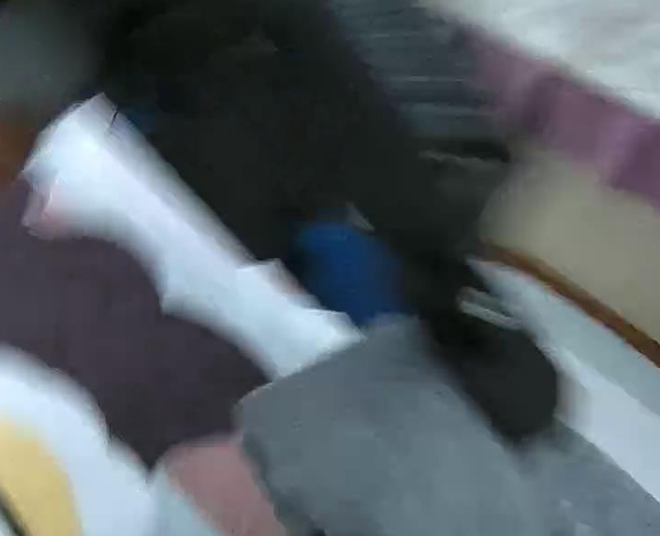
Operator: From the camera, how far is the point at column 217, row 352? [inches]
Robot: 12.9in
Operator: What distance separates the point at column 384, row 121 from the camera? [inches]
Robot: 3.9in
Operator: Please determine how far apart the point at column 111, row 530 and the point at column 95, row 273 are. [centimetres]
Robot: 15.0cm
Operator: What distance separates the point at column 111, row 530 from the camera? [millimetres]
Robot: 249mm
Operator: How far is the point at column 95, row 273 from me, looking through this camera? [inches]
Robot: 14.0in
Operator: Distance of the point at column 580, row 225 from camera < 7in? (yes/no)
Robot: no
